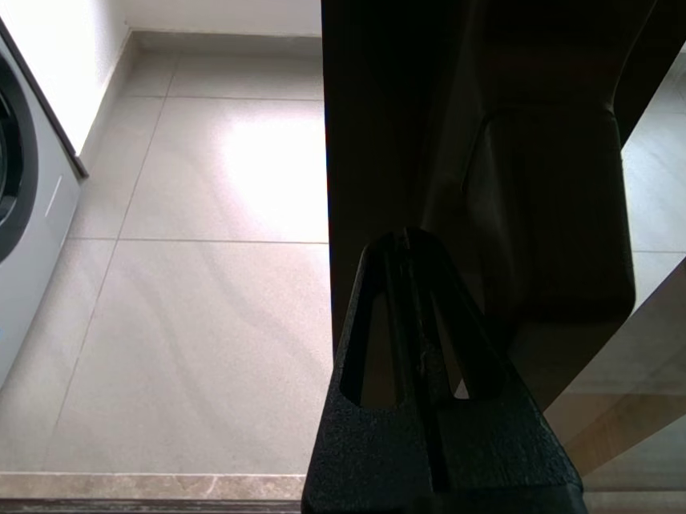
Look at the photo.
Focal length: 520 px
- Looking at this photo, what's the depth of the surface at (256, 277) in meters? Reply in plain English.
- From the viewpoint of this photo, the surface at (256, 277) is 1.33 m away.
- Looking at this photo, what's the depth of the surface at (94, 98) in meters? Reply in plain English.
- From the viewpoint of this photo, the surface at (94, 98) is 1.56 m away.
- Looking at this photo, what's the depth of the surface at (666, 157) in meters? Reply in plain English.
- From the viewpoint of this photo, the surface at (666, 157) is 1.57 m away.
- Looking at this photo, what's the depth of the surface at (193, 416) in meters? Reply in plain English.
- From the viewpoint of this photo, the surface at (193, 416) is 1.16 m away.
